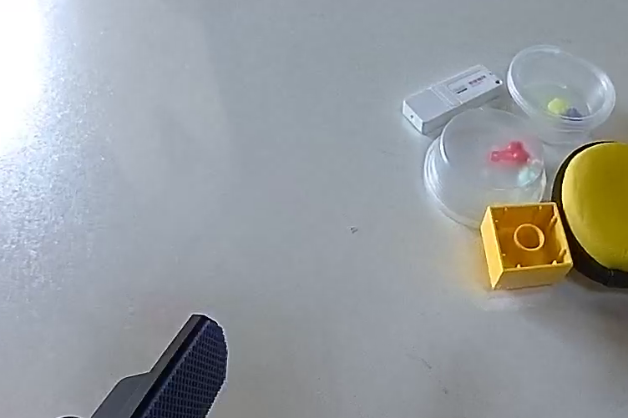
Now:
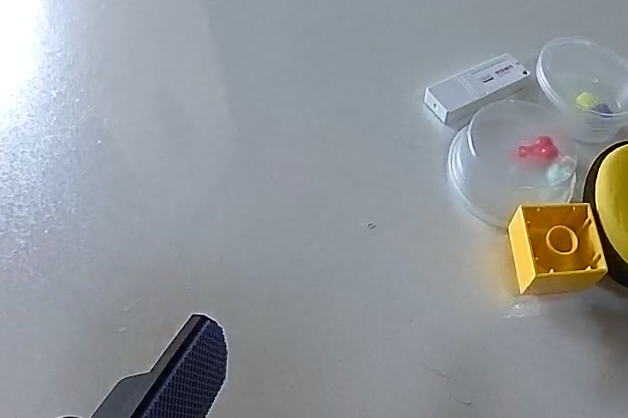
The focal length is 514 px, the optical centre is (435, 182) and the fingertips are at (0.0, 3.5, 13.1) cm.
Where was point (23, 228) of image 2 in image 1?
[34, 240]
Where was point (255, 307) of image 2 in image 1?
[251, 307]
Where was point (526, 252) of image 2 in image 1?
[495, 249]
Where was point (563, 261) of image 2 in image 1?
[530, 257]
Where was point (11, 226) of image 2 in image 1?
[22, 239]
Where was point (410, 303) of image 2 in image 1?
[390, 299]
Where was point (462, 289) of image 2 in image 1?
[439, 285]
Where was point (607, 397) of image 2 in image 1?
[578, 384]
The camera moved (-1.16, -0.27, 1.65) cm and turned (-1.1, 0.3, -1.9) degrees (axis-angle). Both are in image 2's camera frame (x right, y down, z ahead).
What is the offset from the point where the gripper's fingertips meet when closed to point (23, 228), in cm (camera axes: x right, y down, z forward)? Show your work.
In image 1: (34, 240)
Lens distortion: large, but it mostly cancels out here
Without the rotation = (34, 240) rotated by (1.1, -0.3, 1.9) degrees = (29, 217)
Parallax in y = 217 - 228 = -11 px
Pixels from centre = 217 - 182 = 35 px
Depth = (focal length * move down - pixels from centre * move ahead) / parallax = (514 * (-0.27) - 35 * 1.65) / (-11) = (-138.78 - 57.75) / (-11) = -196.53 / (-11) = 17.9 cm
Right of the camera ~ -18.9 cm
Down from the camera ~ 2.1 cm
Offset = (right, down, depth) - fingertips = (-18.9, 2.1, 17.9) - (0.0, 3.5, 13.1) = (-18.9, -1.4, 4.8) cm
Would the fingertips close on that exact spot? no
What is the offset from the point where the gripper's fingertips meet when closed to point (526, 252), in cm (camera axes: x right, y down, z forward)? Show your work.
In image 1: (495, 249)
Lens distortion: small
Without the rotation = (495, 249) rotated by (1.1, -0.3, 1.9) degrees = (490, 241)
Parallax in x = 490 - 526 = -36 px
Pixels from centre = 490 - 435 = 55 px
Depth = (focal length * move right - pixels from centre * move ahead) / parallax = (514 * (-1.16) - 55 * 1.65) / (-36) = (-596.24 - 90.75) / (-36) = -686.99 / (-36) = 19.1 cm
Right of the camera = (x - centre x) * depth / focal length = (526 - 435) * 19.1 / 514 = 3.4 cm
Down from the camera = (y - centre y) * depth / focal length = (252 - 182) * 19.1 / 514 = 2.6 cm
Offset = (right, down, depth) - fingertips = (3.4, 2.6, 19.1) - (0.0, 3.5, 13.1) = (3.4, -0.9, 6.0) cm
Would the fingertips close on that exact spot? no
